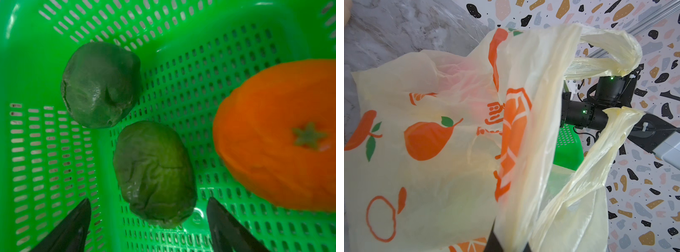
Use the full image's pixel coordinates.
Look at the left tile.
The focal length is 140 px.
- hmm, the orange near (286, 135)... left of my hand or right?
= right
